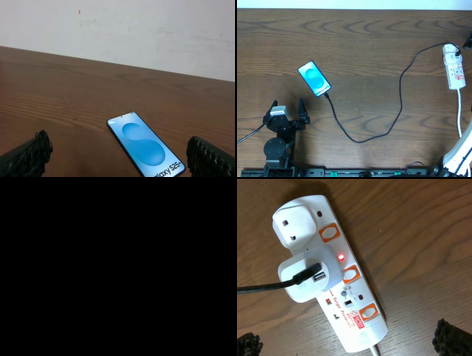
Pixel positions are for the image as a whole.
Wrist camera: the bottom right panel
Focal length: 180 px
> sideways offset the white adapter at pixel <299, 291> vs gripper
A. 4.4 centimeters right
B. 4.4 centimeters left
B
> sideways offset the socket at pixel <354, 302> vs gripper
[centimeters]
1.8 centimeters right.
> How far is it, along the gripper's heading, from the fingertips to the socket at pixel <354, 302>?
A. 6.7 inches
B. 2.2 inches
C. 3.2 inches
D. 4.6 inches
D
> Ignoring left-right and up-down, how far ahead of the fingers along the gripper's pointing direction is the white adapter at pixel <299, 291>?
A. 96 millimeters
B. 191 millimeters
A
